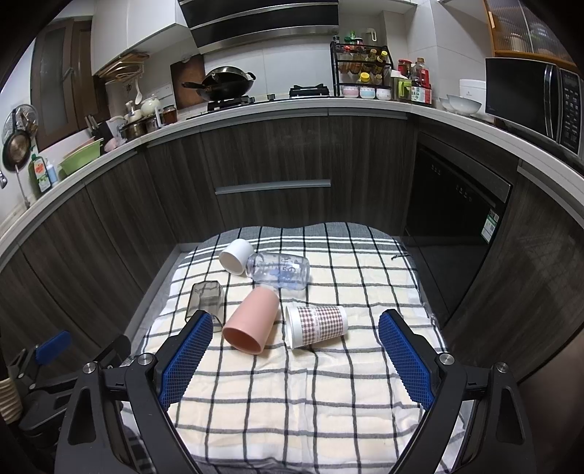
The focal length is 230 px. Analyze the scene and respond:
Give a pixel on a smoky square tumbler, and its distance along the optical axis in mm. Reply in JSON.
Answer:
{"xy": [206, 301], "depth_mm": 429}

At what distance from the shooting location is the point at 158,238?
1.13m

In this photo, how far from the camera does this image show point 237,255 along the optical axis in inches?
18.51

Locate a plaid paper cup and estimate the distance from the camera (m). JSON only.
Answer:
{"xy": [317, 325], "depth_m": 0.328}

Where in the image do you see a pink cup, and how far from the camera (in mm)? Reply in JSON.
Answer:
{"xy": [253, 321], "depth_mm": 332}

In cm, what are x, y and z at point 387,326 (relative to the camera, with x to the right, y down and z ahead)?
(4.5, 3.7, 10.0)

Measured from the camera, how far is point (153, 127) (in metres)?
1.18

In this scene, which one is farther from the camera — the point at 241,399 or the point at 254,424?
the point at 241,399

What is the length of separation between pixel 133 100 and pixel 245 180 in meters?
1.25

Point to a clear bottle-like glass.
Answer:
(279,271)

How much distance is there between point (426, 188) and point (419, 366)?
3.054 feet

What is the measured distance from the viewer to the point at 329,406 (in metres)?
0.27

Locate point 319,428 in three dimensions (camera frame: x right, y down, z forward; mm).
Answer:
(34, 250, 242)

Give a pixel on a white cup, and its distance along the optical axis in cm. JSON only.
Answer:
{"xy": [236, 256], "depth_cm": 46.7}

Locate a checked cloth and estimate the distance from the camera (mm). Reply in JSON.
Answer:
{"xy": [292, 383], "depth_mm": 303}

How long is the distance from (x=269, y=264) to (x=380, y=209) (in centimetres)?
83.5

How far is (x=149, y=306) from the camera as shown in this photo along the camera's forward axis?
1.02m

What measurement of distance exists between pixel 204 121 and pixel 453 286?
1199 millimetres

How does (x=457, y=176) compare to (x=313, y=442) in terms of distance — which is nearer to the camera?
(x=313, y=442)

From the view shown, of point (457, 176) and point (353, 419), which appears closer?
point (353, 419)

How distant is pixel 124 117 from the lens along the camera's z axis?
41.48 inches

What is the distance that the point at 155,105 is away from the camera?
1089mm

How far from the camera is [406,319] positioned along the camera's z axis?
0.37m
